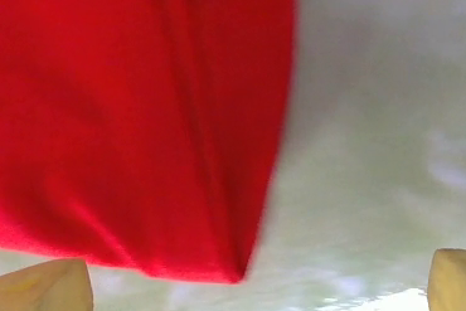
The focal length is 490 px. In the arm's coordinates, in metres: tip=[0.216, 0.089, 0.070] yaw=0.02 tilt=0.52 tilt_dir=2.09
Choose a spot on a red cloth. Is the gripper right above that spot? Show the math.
Red cloth: at (68, 59)
Spot straight below the gripper: (310, 207)
Gap right in the image ≈ -0.080 m
Gap up in the image ≈ 0.049 m
Image right, in the arm's axes = (cos(yaw), sin(yaw)) = (cos(0.02), sin(0.02)) = (1.000, 0.020)
Image up, in the arm's axes = (-sin(yaw), cos(yaw)) = (-0.020, 1.000)
Move = gap right × image right + gap up × image up = -0.080 × (1.000, 0.020) + 0.049 × (-0.020, 1.000) = (-0.081, 0.047) m
New position = tip + move = (0.216, 0.089) + (-0.081, 0.047) = (0.135, 0.136) m
Distance to move = √((-0.081)² + 0.047²) = 0.094 m
Lined up (within 0.02 m)? 0.094 ≥ 0.02, so no
